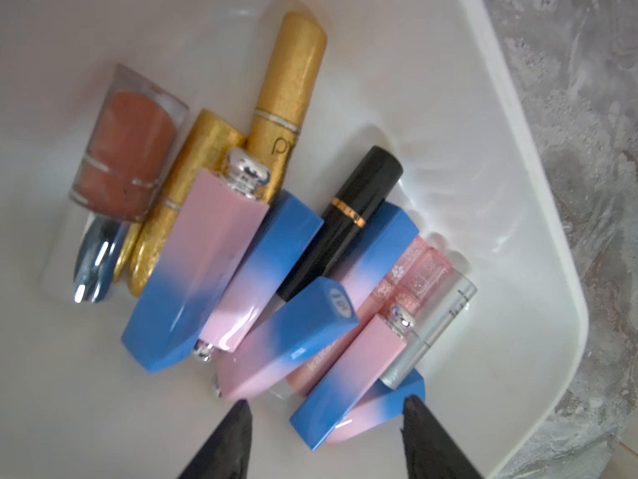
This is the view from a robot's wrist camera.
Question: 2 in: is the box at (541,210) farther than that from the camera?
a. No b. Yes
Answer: b.

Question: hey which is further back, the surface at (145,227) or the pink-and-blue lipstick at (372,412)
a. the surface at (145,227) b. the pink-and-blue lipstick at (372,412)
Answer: b.

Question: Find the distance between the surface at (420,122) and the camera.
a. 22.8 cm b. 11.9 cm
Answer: b.

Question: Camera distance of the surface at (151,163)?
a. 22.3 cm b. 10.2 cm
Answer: b.

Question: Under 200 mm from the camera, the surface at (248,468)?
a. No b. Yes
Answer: b.

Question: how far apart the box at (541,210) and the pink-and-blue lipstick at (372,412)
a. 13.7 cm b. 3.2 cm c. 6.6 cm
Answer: a.

